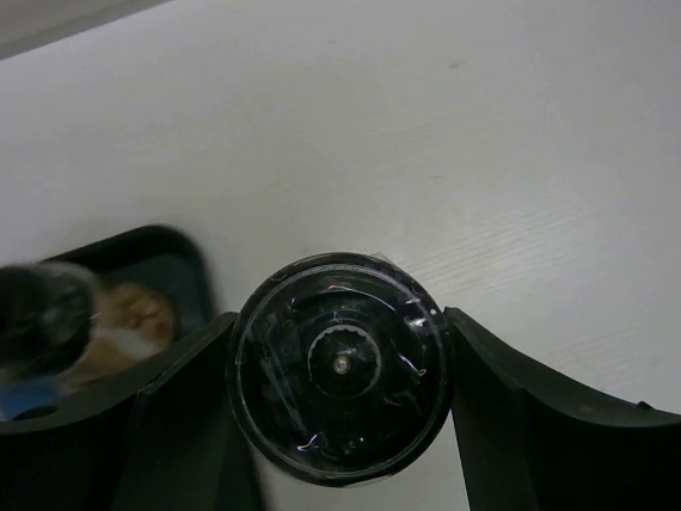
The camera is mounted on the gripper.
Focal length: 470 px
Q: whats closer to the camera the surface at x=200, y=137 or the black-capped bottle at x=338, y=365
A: black-capped bottle at x=338, y=365
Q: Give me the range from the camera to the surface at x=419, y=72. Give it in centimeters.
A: 35.4
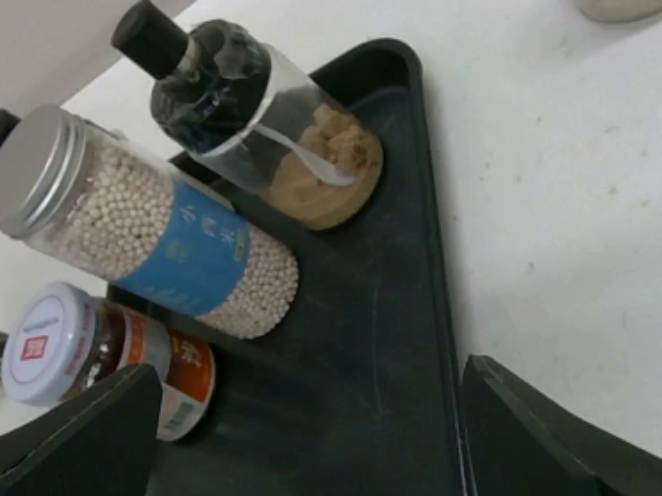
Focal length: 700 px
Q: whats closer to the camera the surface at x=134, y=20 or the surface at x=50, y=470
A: surface at x=50, y=470
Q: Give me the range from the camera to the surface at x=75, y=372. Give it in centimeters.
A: 32.2
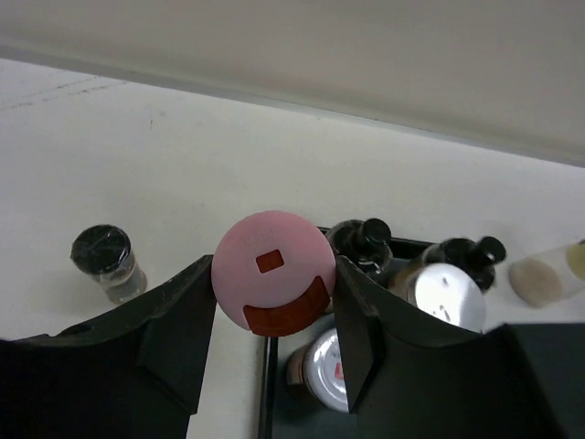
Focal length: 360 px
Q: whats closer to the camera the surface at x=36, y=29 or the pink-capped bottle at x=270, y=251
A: pink-capped bottle at x=270, y=251
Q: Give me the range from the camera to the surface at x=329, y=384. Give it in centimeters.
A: 26.4
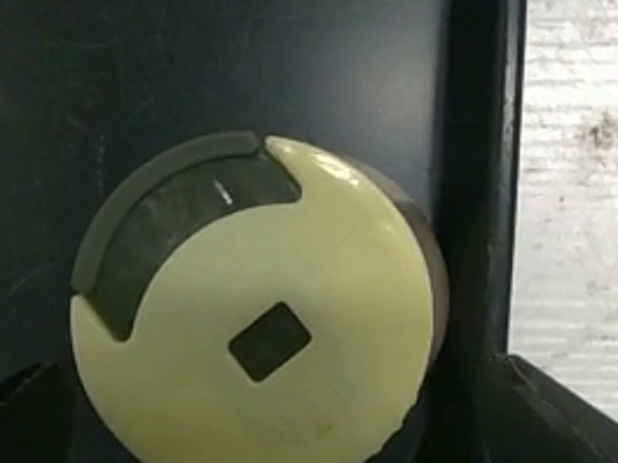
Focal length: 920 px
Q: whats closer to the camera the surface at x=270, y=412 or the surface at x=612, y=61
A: surface at x=270, y=412
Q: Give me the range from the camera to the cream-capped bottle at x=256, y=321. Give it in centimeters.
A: 11.6
